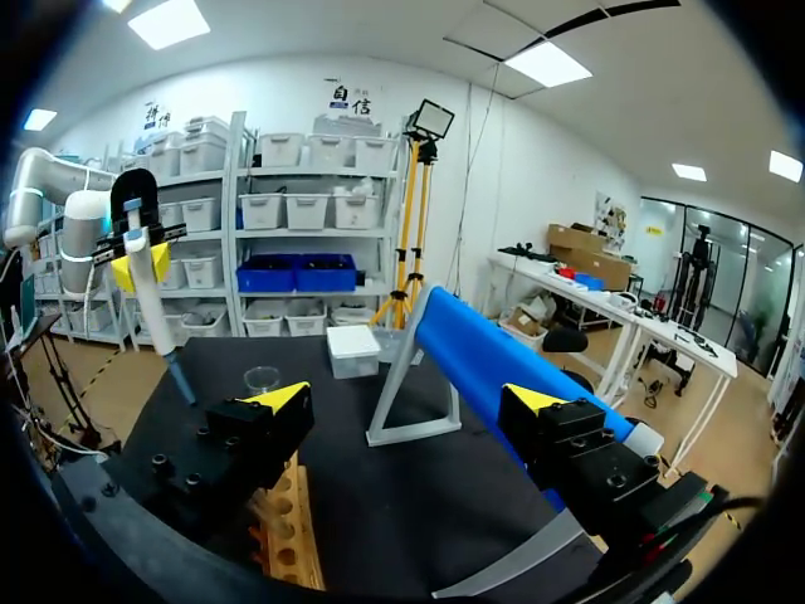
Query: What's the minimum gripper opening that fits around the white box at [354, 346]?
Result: roughly 10.6 centimeters
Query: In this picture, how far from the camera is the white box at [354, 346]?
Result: 55.7 centimeters.
